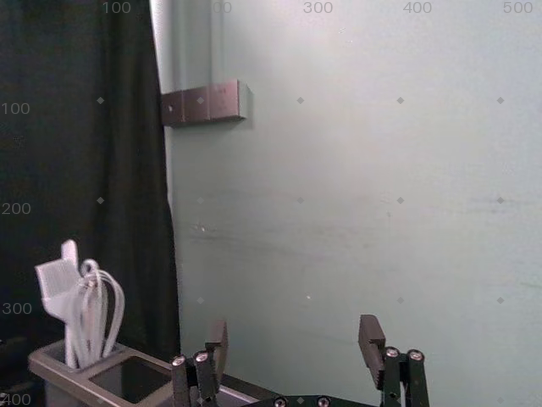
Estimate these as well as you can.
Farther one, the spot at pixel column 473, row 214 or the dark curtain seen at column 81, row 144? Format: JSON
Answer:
{"answer": "dark curtain seen at column 81, row 144"}
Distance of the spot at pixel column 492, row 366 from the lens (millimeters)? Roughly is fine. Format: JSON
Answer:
{"answer_mm": 621}
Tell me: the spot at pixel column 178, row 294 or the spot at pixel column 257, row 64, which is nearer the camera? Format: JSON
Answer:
{"answer": "spot at pixel column 257, row 64"}
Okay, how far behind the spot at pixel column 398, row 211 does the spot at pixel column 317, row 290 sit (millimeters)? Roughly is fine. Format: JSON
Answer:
{"answer_mm": 105}
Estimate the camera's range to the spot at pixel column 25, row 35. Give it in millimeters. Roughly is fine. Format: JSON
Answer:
{"answer_mm": 722}
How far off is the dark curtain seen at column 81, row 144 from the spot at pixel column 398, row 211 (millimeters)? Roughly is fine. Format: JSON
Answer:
{"answer_mm": 758}
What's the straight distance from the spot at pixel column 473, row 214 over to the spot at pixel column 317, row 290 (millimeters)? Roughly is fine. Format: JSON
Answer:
{"answer_mm": 368}
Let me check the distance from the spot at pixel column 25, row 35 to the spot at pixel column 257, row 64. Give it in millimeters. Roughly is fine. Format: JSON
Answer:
{"answer_mm": 511}
